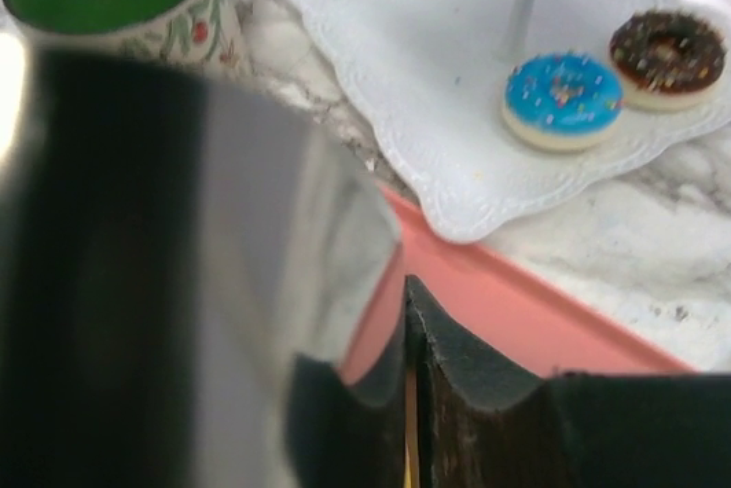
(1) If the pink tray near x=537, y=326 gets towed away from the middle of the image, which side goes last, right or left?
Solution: left
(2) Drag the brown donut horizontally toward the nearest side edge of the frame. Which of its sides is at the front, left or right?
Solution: right
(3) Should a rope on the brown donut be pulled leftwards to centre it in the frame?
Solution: yes
